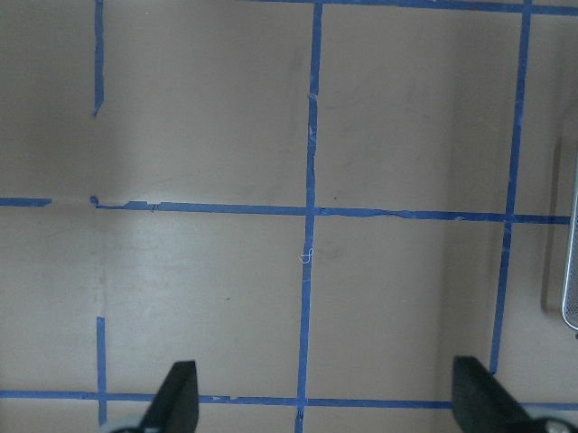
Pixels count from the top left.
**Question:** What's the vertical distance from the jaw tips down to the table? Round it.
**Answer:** Roughly 34 cm

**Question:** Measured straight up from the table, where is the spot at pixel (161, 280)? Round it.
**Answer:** Roughly 0 cm

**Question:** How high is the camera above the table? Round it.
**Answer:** Roughly 49 cm

